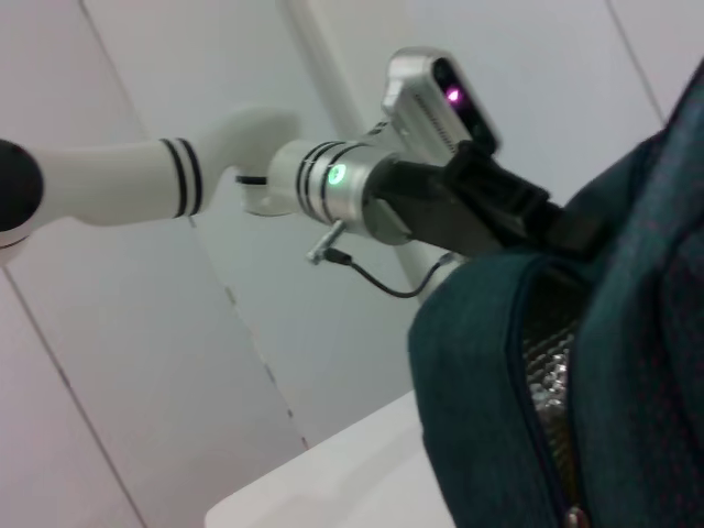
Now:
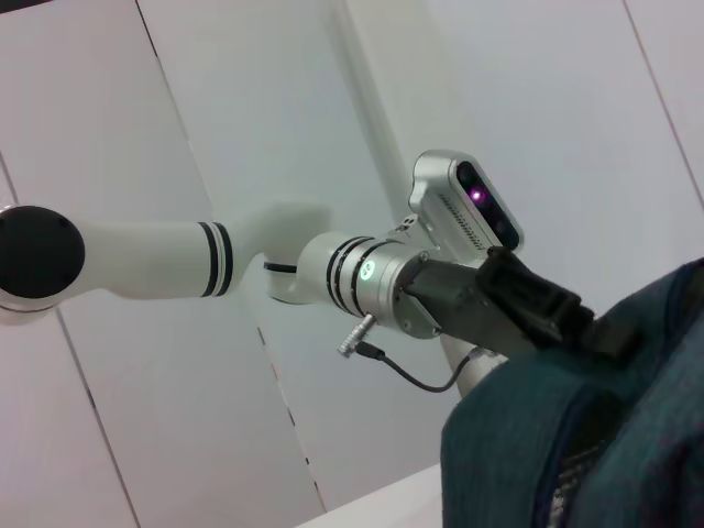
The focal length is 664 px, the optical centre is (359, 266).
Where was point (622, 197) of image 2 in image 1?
[575, 105]
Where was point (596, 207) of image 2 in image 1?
[551, 119]
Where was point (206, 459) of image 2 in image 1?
[189, 421]
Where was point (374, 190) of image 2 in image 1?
[328, 135]
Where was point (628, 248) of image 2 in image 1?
[585, 156]
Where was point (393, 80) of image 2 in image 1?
[335, 16]
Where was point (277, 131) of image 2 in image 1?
[222, 82]
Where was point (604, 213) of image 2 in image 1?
[559, 125]
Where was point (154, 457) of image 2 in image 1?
[137, 424]
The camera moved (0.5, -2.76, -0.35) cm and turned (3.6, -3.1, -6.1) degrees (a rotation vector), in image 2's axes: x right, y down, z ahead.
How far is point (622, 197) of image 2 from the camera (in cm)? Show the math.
Same point in image 1: (575, 105)
Lens distortion: small
Corrected for the turn = (575, 105) rotated by (-3.6, 3.1, 6.1) degrees = (626, 172)
Parallax in y = 172 - 197 = -25 px
Pixels from centre = 172 - 266 = -94 px
Depth = (focal length * move down - pixels from centre * move ahead) / parallax = (664 * (-2.76) - (-94) * (-0.35)) / (-25) = (-1832.64 - 32.9) / (-25) = -1865.54 / (-25) = 74.6 cm
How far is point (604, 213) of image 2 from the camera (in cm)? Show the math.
Same point in image 1: (559, 125)
Lens distortion: small
Corrected for the turn = (559, 125) rotated by (-3.6, 3.1, 6.1) degrees = (608, 190)
Parallax in y = 190 - 213 = -23 px
Pixels from centre = 190 - 266 = -76 px
Depth = (focal length * move down - pixels from centre * move ahead) / parallax = (664 * (-2.76) - (-76) * (-0.35)) / (-23) = (-1832.64 - 26.6) / (-23) = -1859.24 / (-23) = 80.8 cm
